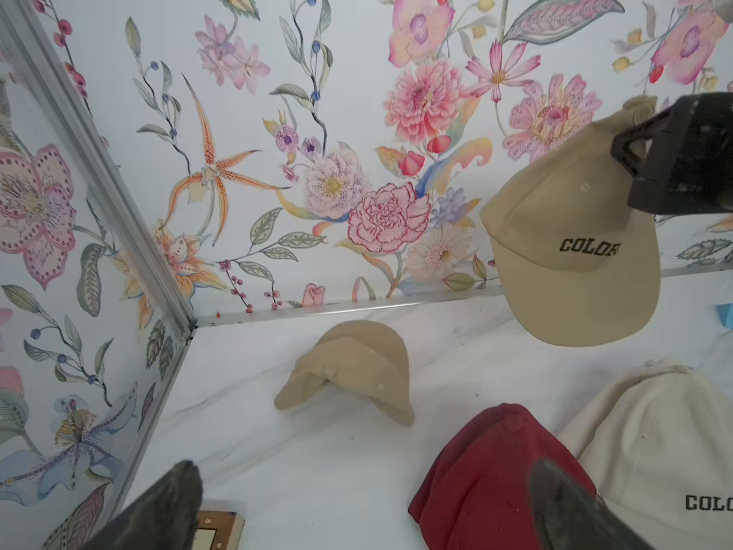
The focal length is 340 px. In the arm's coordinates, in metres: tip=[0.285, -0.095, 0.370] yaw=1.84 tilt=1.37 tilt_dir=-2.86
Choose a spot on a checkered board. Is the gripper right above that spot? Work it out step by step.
Checkered board: pixel (211, 542)
Going straight down, the gripper lands: below the image
Gap right in the image ~ -0.193 m
Gap up in the image ~ 0.086 m
Image right, in the arm's axes = (cos(yaw), sin(yaw)) = (cos(1.84), sin(1.84)) = (-0.266, 0.964)
Image up, in the arm's axes = (-sin(yaw), cos(yaw)) = (-0.964, -0.266)
Move = gap right * image right + gap up * image up = -0.193 * (-0.266, 0.964) + 0.086 * (-0.964, -0.266) = (-0.032, -0.209) m
Goal = tip + move = (0.285, -0.095) + (-0.032, -0.209) = (0.253, -0.304) m
Length of the move = sqrt((-0.032)**2 + (-0.209)**2) = 0.211 m
Lined up (within 0.02 m)? 0.211 >= 0.02, so no
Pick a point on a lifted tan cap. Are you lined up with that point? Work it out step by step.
Lifted tan cap: pixel (570, 288)
Going straight down, the gripper lands: below the image
Gap right in the image ~ 0.198 m
Gap up in the image ~ 0.222 m
Image right, in the arm's axes = (cos(yaw), sin(yaw)) = (cos(1.84), sin(1.84)) = (-0.266, 0.964)
Image up, in the arm's axes = (-sin(yaw), cos(yaw)) = (-0.964, -0.266)
Move = gap right * image right + gap up * image up = 0.198 * (-0.266, 0.964) + 0.222 * (-0.964, -0.266) = (-0.267, 0.132) m
Goal = tip + move = (0.285, -0.095) + (-0.267, 0.132) = (0.018, 0.037) m
Length of the move = sqrt((-0.267)**2 + 0.132**2) = 0.298 m
Lined up (within 0.02 m)? 0.298 >= 0.02, so no
